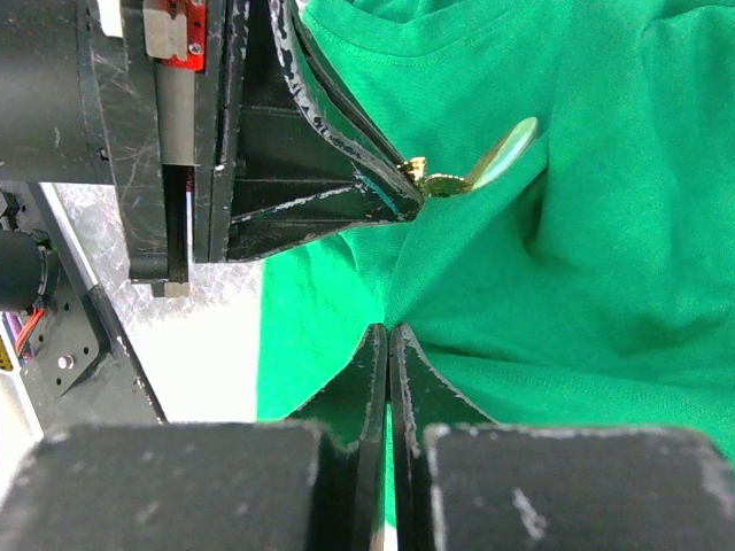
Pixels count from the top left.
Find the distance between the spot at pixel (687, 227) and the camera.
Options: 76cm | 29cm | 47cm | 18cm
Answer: 18cm
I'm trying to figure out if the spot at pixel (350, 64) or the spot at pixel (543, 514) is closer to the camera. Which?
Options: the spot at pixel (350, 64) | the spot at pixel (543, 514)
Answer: the spot at pixel (543, 514)
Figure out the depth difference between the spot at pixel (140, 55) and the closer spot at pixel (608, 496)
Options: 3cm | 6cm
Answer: 6cm
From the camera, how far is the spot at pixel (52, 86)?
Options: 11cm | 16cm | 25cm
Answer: 11cm
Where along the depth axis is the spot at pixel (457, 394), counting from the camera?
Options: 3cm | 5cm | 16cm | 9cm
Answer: 9cm
